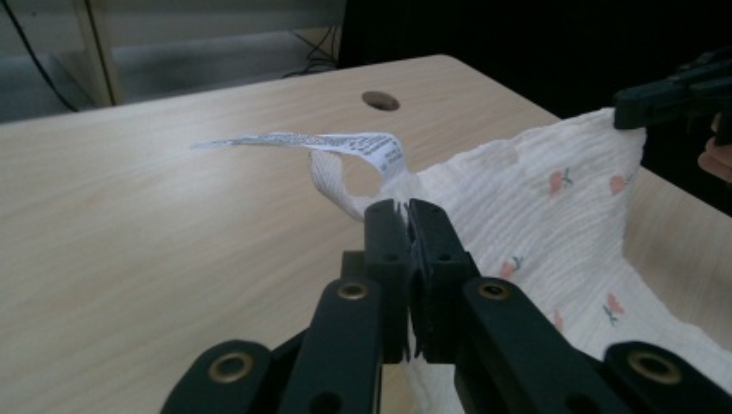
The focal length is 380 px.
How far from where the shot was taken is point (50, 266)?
220mm

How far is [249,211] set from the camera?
28.7cm

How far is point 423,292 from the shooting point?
78mm

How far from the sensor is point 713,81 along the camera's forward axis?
247mm

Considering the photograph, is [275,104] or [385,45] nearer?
[275,104]

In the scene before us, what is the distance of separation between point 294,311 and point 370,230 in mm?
166

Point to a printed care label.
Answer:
(344, 147)

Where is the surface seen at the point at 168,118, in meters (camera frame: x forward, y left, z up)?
(0.346, 0.182, 0.082)

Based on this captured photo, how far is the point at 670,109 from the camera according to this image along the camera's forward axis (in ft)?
0.824

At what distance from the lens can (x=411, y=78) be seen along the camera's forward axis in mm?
544

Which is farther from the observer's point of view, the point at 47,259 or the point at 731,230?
the point at 731,230

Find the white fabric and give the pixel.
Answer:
[536,225]

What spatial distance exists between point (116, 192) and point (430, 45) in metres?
1.169

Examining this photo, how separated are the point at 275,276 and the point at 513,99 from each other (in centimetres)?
48.4

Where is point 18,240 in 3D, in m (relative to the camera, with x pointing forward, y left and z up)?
(0.227, 0.212, -0.021)

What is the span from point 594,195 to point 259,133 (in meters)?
0.286

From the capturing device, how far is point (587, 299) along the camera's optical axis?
269 mm

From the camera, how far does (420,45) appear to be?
126.0cm

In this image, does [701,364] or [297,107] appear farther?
[297,107]
